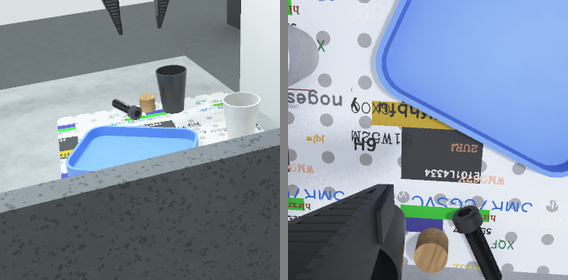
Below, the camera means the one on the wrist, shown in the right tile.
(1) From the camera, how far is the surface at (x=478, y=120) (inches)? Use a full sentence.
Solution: The distance between the lens and the surface at (x=478, y=120) is 13.7 inches.
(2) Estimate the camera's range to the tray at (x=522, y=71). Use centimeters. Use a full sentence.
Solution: The tray at (x=522, y=71) lies at roughly 33.1 centimeters from the camera.
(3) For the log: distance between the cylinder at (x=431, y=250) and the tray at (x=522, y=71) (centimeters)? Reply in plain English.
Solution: Straight-line distance, the cylinder at (x=431, y=250) to the tray at (x=522, y=71): 20.9 centimeters.
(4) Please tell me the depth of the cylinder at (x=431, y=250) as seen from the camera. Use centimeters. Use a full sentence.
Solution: Seen from the camera, the cylinder at (x=431, y=250) lies at a depth of 35.9 centimeters.
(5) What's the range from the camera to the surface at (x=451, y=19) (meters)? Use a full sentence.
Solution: The range from the camera to the surface at (x=451, y=19) is 0.325 meters.
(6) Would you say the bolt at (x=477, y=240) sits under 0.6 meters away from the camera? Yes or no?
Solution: yes
